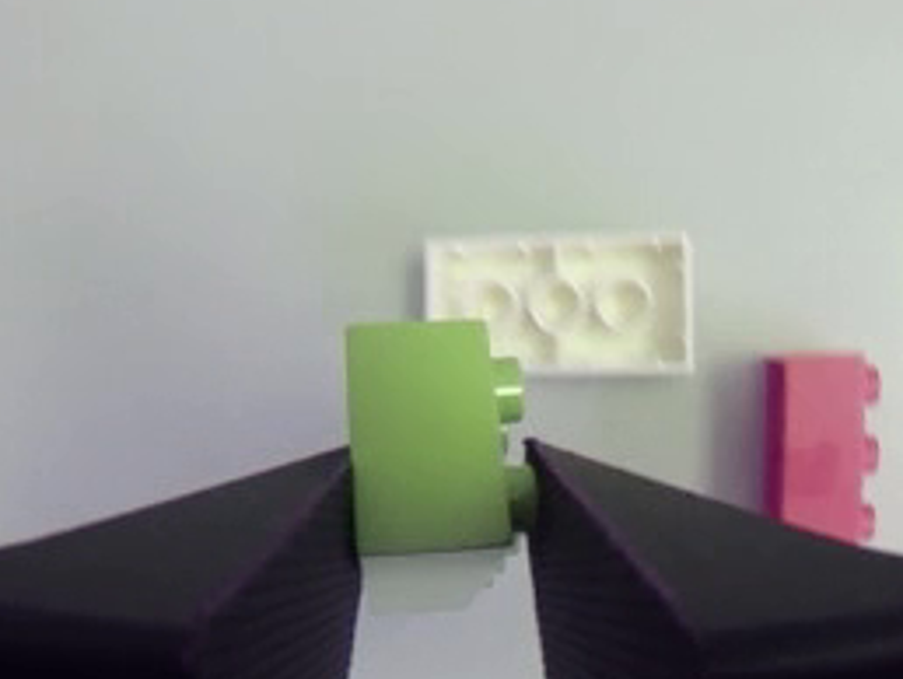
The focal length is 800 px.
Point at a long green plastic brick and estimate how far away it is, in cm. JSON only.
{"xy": [425, 442], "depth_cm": 11.6}
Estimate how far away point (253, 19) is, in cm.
24.3
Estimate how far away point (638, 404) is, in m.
0.200
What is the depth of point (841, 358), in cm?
15.9
